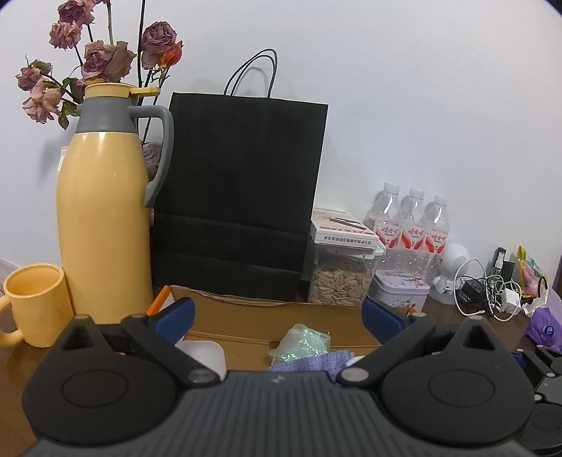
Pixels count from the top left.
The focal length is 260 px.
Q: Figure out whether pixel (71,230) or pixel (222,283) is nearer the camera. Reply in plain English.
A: Pixel (71,230) is closer.
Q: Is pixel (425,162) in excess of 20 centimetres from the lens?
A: Yes.
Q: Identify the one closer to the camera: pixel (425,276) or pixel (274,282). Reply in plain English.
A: Pixel (274,282), by the look of it.
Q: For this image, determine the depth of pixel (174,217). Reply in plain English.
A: 40.5 centimetres.
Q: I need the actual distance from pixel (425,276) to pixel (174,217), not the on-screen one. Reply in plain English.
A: It comes to 52.3 centimetres.
